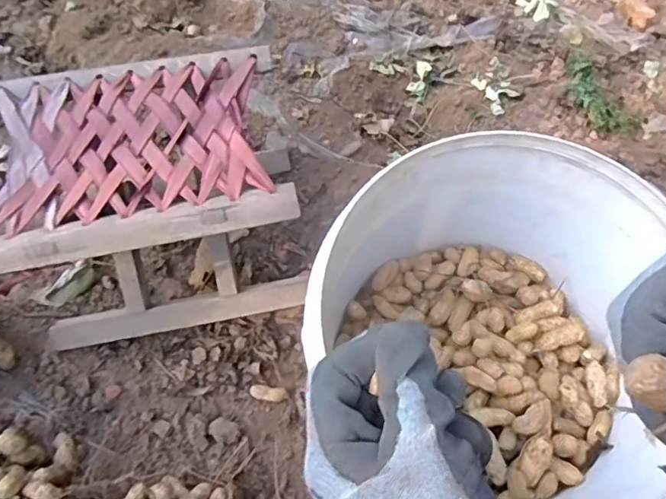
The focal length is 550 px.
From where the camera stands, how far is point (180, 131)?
49.8 centimetres

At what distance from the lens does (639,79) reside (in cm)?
83.3

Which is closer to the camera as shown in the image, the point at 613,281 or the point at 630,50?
the point at 613,281

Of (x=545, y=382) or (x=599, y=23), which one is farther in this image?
(x=599, y=23)

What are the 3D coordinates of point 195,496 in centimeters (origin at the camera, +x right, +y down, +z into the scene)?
(-11.1, 19.9, 45.2)

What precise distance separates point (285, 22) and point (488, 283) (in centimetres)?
57.9

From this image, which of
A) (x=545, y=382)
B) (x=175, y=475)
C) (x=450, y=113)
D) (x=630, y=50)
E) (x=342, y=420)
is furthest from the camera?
(x=630, y=50)

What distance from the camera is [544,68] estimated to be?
837 millimetres

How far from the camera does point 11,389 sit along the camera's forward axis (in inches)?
21.25

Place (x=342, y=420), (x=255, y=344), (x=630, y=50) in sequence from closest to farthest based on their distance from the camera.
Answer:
(x=342, y=420) < (x=255, y=344) < (x=630, y=50)

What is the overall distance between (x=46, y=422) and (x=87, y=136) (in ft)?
0.859

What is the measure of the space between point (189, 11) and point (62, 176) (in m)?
0.543

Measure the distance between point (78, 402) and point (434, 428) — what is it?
44.1cm

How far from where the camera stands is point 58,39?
33.39 inches

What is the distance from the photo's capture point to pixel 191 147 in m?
0.489

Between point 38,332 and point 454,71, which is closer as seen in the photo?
point 38,332

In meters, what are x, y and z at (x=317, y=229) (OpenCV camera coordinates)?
(-0.019, -0.024, 0.668)

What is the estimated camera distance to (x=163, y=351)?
0.604 meters

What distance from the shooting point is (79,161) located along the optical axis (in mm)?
496

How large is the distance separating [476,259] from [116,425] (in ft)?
1.222

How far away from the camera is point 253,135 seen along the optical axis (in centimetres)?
72.3

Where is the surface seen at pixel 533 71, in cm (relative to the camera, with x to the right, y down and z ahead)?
(30.9, -27.4, 83.8)

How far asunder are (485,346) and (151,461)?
0.315 meters
